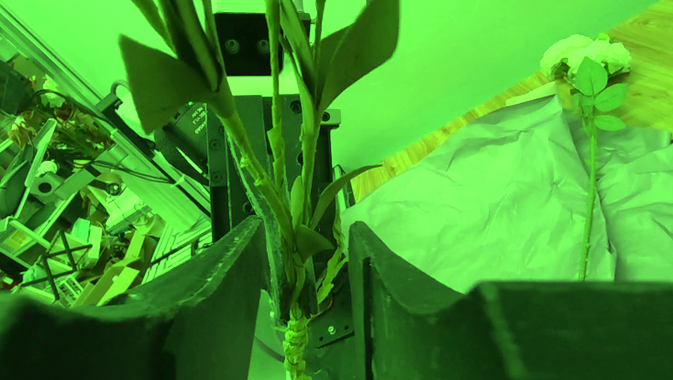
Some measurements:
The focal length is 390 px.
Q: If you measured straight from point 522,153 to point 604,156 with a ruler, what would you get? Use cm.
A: 9.5 centimeters
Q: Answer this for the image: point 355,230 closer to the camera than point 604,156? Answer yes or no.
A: yes
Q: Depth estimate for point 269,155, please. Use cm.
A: 20.0 centimeters
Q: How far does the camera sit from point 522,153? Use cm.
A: 52.6 centimeters
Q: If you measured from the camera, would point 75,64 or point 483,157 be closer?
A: point 483,157
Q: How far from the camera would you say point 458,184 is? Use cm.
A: 57.6 centimeters
